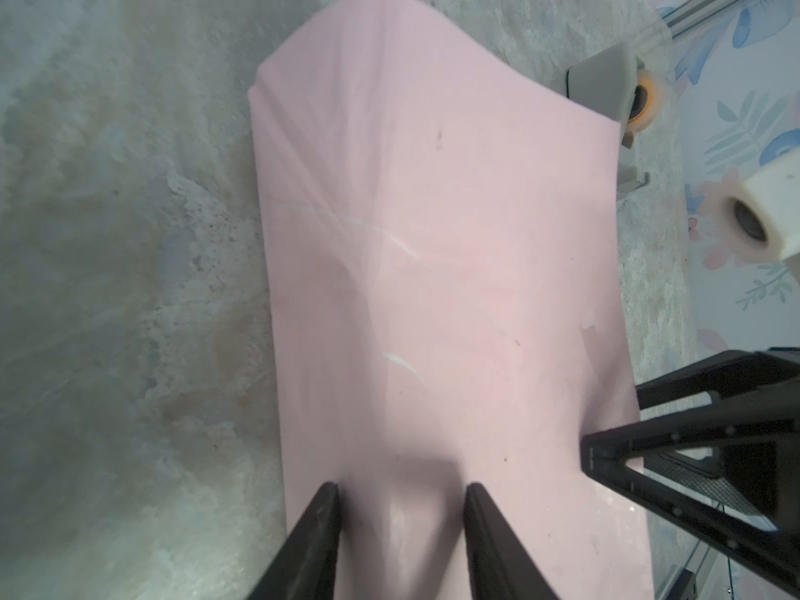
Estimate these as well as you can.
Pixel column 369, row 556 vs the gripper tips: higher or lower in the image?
lower
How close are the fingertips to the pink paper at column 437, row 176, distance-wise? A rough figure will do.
around 3 inches
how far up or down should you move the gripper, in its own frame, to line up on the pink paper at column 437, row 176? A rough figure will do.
up: 3 inches
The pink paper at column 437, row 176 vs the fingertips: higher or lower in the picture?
higher
